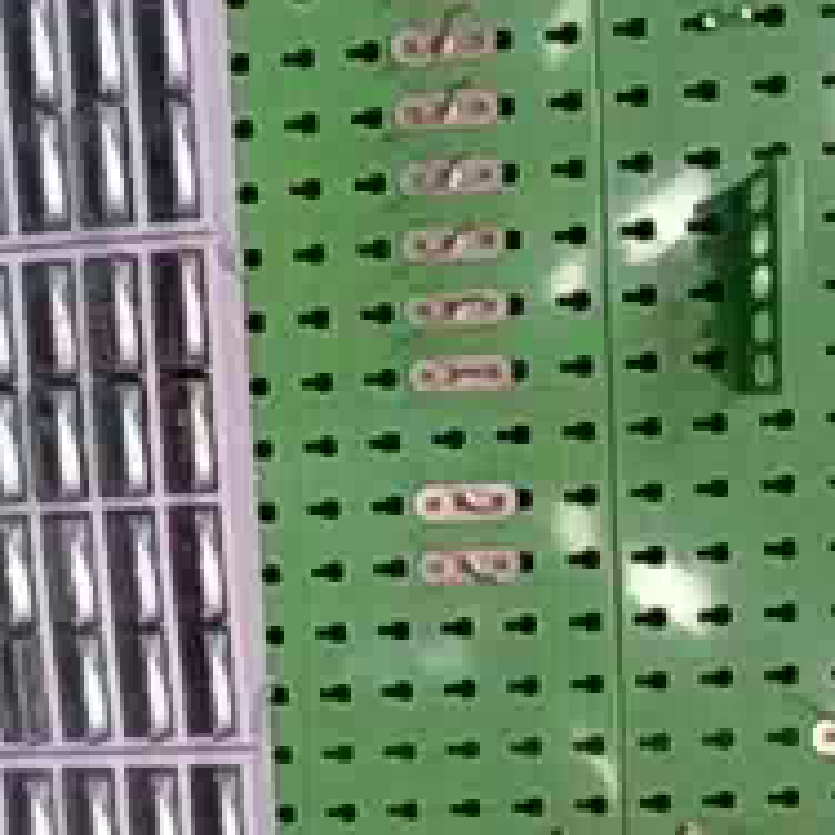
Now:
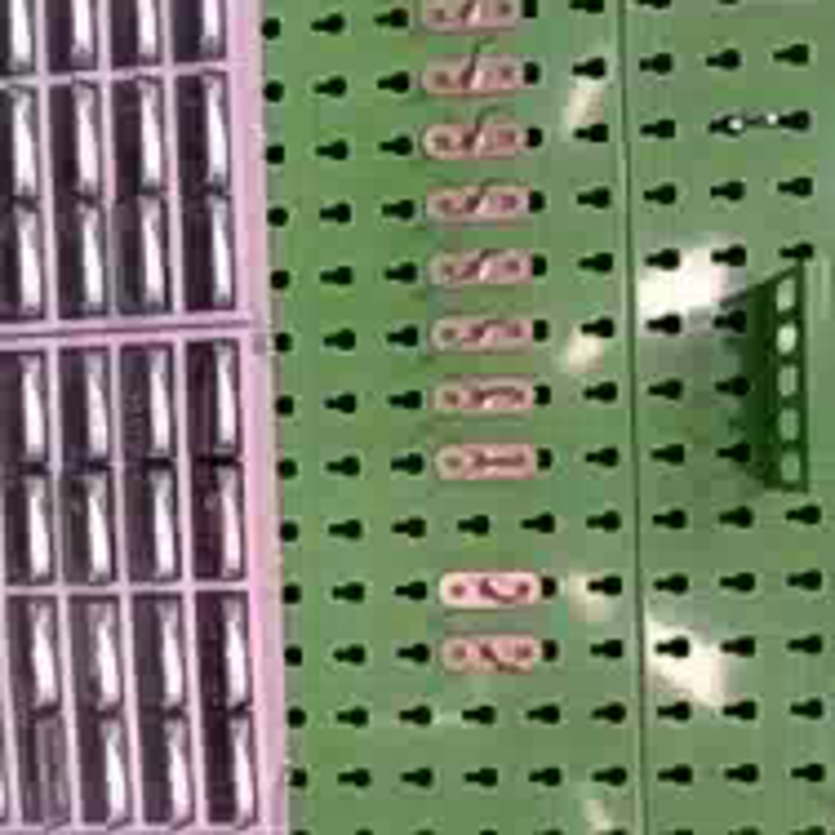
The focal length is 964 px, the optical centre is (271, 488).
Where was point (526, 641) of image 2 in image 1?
[503, 553]
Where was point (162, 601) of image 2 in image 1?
[134, 516]
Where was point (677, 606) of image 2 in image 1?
[652, 514]
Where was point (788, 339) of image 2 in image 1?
[761, 241]
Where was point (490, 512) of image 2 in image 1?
[465, 425]
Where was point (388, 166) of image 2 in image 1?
[355, 74]
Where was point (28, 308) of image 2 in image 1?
out of view
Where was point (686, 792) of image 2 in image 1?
[662, 698]
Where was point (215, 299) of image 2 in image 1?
[178, 209]
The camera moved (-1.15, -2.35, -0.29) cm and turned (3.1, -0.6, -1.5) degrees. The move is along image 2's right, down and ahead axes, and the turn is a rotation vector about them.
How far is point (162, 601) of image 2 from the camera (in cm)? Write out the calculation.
Match in image 1: (134, 516)
Lens distortion: small
Without the rotation = (134, 516) rotated by (-3.1, 0.6, 1.5) degrees = (143, 565)
Shift in y = 565 − 601 = -36 px
Pixels from centre = 565 − 488 = 77 px
Depth = (focal length × move down − pixels from centre × move ahead) / shift = (964 × (-2.35) − 77 × (-0.29)) / (-36) = (-2265.4 − (-22.33)) / (-36) = -2243.07 / (-36) = 62.3 cm
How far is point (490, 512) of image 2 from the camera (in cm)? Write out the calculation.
Match in image 1: (465, 425)
Lens distortion: small
Without the rotation = (465, 425) rotated by (-3.1, 0.6, 1.5) degrees = (476, 482)
Shift in y = 482 − 512 = -30 px
Pixels from centre = 482 − 488 = -6 px
Depth = (focal length × move down − pixels from centre × move ahead) / shift = (964 × (-2.35) − (-6) × (-0.29)) / (-30) = (-2265.4 − 1.74) / (-30) = -2267.14 / (-30) = 75.6 cm
